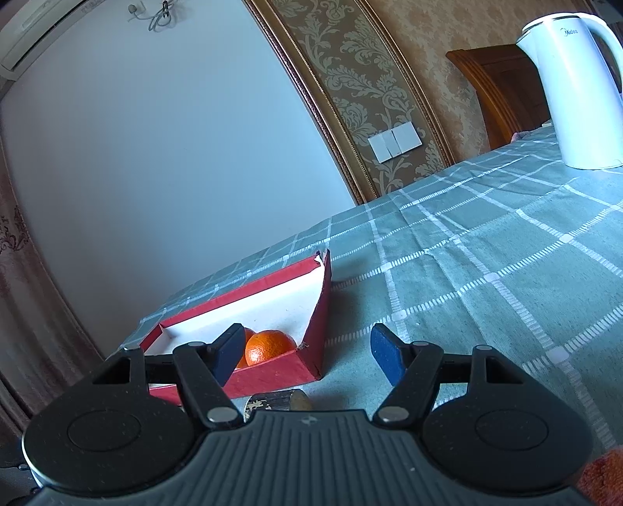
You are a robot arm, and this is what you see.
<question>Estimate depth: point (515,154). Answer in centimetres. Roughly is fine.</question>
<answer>47</answer>
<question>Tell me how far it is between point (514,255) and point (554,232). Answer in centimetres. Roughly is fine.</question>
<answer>6</answer>
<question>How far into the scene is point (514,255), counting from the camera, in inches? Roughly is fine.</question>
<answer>9</answer>
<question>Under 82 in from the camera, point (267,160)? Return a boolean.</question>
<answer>True</answer>
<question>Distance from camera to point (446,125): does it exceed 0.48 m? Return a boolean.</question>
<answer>True</answer>
